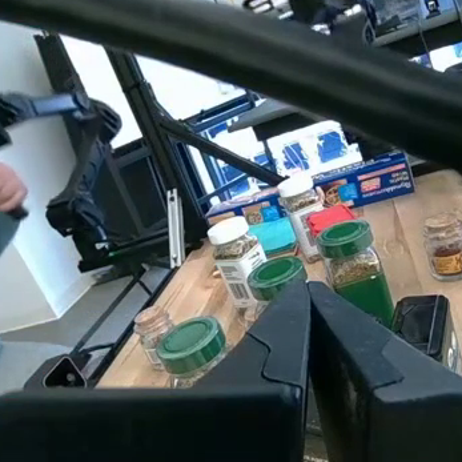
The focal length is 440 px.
> To get the green lid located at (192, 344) sharp after focusing on the white-lidded jar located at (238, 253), would the focus have to move closer in?
A: no
B: yes
B: yes
> In 'the white-lidded jar is ___ the camera than the green lid', which phrase, closer to or farther from, would make the sentence wrong?
A: farther from
B: closer to
B: closer to
> If a tool sits on the right side of the white-lidded jar in the camera's view and pushes it sideways, will the white-lidded jar move away from the gripper?
A: no
B: yes
B: yes
